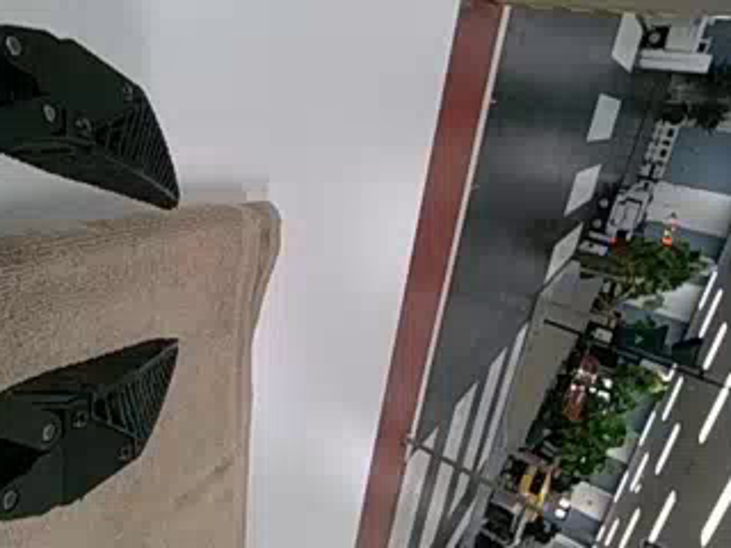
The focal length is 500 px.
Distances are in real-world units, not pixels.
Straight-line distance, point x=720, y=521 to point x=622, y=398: 7.0m.
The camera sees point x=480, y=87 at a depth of 2.9m.
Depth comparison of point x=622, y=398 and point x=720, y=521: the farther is point x=622, y=398.
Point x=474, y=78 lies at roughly 2.7m from the camera.
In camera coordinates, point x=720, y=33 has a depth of 12.5m.
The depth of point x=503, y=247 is 4.4m.
